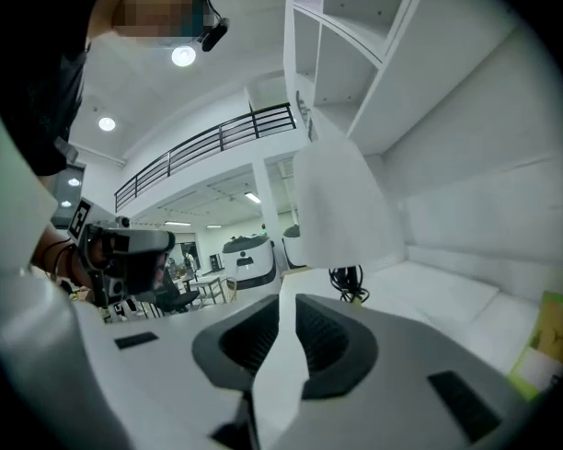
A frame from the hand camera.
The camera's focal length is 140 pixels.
**Hey, which is nearer the camera, the point at x=405, y=213 or the point at x=401, y=271?**
That would be the point at x=401, y=271.

**Is the point at x=301, y=138 further back in the scene than the point at x=180, y=241?**
no

**Tell me if the point at x=235, y=155 is beyond 2 m from the camera.**
yes

**Which is nearest the camera out of the point at x=228, y=261 and the point at x=356, y=292?**
The point at x=356, y=292, by the look of it.

**Quick check: how far is the point at x=180, y=241 from the point at x=301, y=138? Roughly is fine.**
Roughly 5.1 m.

**Estimate the distance that separates the point at x=228, y=261 and the point at x=356, y=292. Roughly is fine.**
It comes to 1.3 m.

**What distance separates the point at x=235, y=155 from the point at x=401, y=271? Roughly is fine.**
About 2.8 m.

